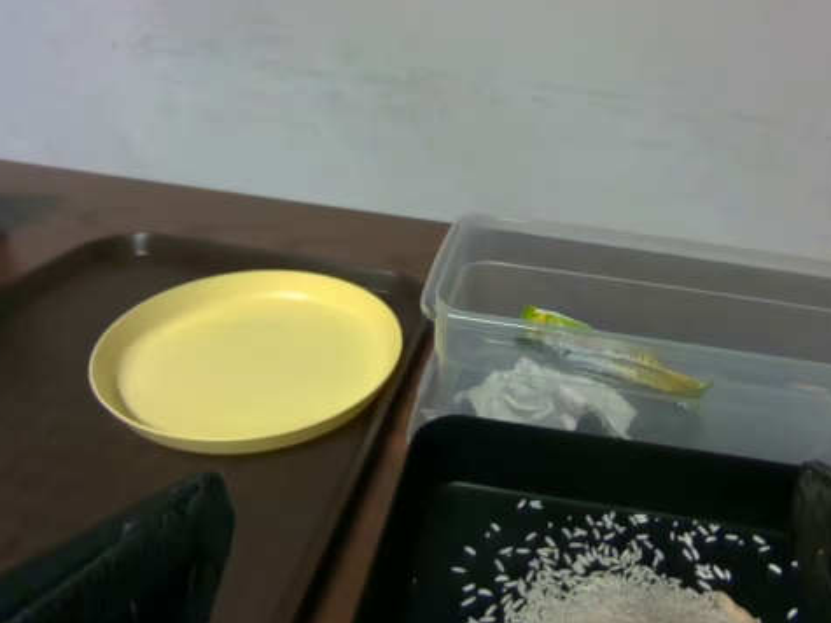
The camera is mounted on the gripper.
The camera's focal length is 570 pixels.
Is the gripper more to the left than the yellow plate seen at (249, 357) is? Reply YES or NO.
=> NO
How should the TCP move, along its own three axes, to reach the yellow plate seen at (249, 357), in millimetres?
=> 168 mm left, 115 mm down, 257 mm forward
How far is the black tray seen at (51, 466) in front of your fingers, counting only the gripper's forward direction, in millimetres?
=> Approximately 158 mm
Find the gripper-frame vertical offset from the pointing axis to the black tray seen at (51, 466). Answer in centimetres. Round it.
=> 12 cm down
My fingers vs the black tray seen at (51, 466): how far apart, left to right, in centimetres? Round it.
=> 23 cm left
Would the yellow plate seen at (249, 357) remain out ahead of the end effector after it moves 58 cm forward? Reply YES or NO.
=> NO
